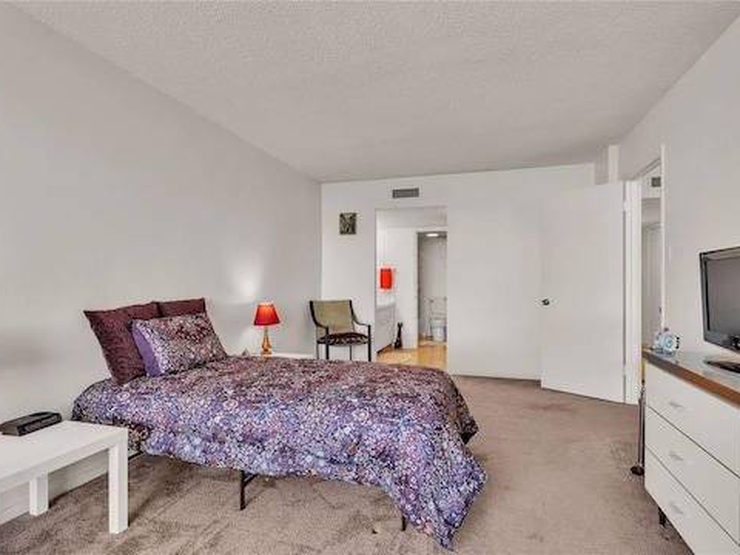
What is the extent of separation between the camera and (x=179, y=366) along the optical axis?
8.88ft

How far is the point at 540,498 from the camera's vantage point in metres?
2.33

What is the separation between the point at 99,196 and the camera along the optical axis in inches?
107

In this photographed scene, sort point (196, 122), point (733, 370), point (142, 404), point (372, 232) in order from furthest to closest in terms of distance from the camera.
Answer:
point (372, 232)
point (196, 122)
point (142, 404)
point (733, 370)

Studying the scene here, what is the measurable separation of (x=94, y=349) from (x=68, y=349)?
172 mm

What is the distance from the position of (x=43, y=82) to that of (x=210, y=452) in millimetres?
2204

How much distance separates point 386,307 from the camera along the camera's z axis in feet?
22.1

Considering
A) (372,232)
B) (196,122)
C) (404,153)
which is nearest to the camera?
(196,122)

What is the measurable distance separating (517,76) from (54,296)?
123 inches

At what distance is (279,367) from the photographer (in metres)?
2.90

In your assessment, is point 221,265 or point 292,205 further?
point 292,205

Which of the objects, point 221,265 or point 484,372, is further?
point 484,372

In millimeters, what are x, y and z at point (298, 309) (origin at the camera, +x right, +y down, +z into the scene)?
(-869, 383, 5272)

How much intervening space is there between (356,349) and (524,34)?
434 centimetres

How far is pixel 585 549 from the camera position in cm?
190

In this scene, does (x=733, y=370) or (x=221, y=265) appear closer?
(x=733, y=370)

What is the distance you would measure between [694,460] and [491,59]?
234 cm

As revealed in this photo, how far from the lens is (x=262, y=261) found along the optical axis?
4.51 meters

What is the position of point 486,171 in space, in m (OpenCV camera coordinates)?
(1.44, -1.31, 5.33)

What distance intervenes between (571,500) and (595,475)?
403 millimetres

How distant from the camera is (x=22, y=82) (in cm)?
229

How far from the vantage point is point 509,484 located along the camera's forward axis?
2.49m

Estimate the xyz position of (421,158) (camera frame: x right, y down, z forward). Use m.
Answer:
(0.58, -1.33, 4.78)
